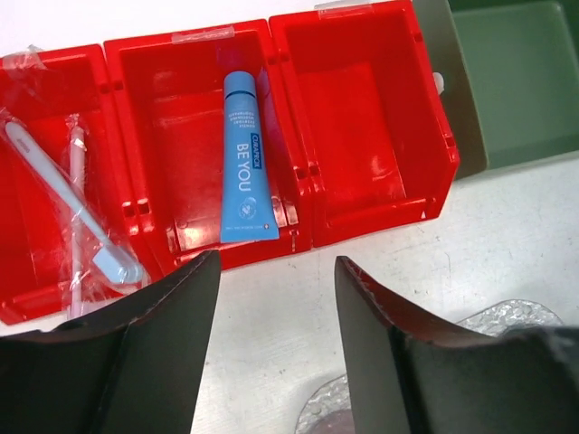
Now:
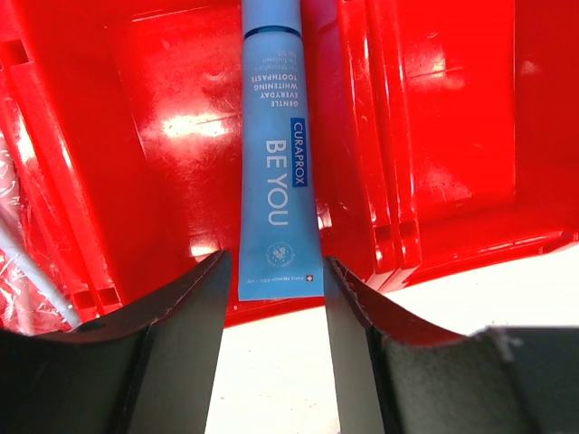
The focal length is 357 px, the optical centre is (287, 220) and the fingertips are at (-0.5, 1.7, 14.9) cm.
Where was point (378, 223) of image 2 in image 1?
[297, 169]
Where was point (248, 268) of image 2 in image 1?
[226, 220]
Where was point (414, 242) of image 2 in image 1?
[319, 179]
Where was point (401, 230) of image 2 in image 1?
[311, 173]
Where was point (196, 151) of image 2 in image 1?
[196, 166]
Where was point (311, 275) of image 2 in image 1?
[267, 224]
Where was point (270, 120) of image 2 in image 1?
[238, 134]
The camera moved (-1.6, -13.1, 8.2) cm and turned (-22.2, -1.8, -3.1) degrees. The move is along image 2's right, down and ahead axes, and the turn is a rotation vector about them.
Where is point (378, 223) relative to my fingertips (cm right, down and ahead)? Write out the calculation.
Match in image 1: (297, 169)
Lens distortion: small
Corrected for the turn = (297, 169) rotated by (22.2, 1.8, 3.1) degrees = (318, 12)
Parallax in y = 12 - 223 = -211 px
Pixels from centre = 12 - 220 = -208 px
Depth = (focal length · move down - pixels from centre · move ahead) / parallax = (357 · (-13.1) - (-208) · 8.2) / (-211) = (-4676.7 - (-1705.6)) / (-211) = -2971.1 / (-211) = 14.1 cm
Right of the camera = (x - centre x) · depth / focal length = (378 - 287) · 14.1 / 357 = 3.6 cm
Down from the camera = (y - centre y) · depth / focal length = (223 - 220) · 14.1 / 357 = 0.1 cm
Offset = (right, down, depth) - fingertips = (3.6, 0.1, 14.1) - (-0.5, 1.7, 14.9) = (4.1, -1.6, -0.8) cm
Is that point where the fingertips would close? maybe
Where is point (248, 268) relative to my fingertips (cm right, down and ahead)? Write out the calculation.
Match in image 1: (226, 220)
Lens distortion: small
Corrected for the turn = (226, 220) rotated by (22.2, 1.8, 3.1) degrees = (237, 71)
Parallax in y = 71 - 268 = -197 px
Pixels from centre = 71 - 220 = -149 px
Depth = (focal length · move down - pixels from centre · move ahead) / parallax = (357 · (-13.1) - (-149) · 8.2) / (-197) = (-4676.7 - (-1221.8)) / (-197) = -3454.9 / (-197) = 17.5 cm
Right of the camera = (x - centre x) · depth / focal length = (248 - 287) · 17.5 / 357 = -1.9 cm
Down from the camera = (y - centre y) · depth / focal length = (268 - 220) · 17.5 / 357 = 2.4 cm
Offset = (right, down, depth) - fingertips = (-1.9, 2.4, 17.5) - (-0.5, 1.7, 14.9) = (-1.4, 0.7, 2.6) cm
Is that point where the fingertips would close? no
